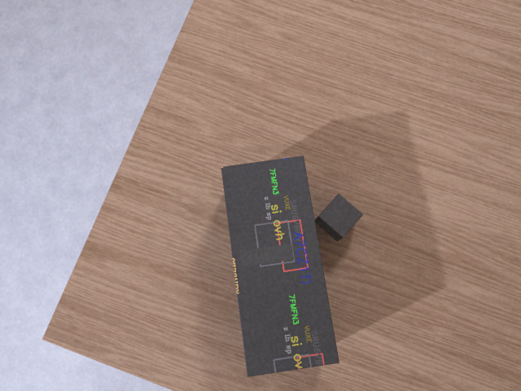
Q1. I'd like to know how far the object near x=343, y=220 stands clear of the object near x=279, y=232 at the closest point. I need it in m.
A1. 0.011

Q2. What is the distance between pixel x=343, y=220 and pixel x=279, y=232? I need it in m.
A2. 0.086

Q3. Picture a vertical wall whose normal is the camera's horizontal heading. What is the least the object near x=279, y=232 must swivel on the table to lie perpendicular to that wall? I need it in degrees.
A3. 9

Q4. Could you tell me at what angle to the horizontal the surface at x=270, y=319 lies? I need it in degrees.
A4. 0

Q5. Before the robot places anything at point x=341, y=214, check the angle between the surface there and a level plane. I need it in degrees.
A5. 0

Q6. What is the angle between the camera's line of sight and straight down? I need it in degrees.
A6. 12

